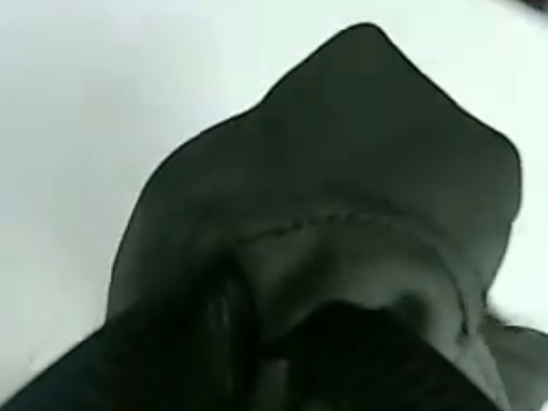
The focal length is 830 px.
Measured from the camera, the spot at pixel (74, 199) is 39.8 cm away.
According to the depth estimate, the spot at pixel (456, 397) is 10.4 cm from the camera.
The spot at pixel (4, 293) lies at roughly 37.7 cm from the camera.
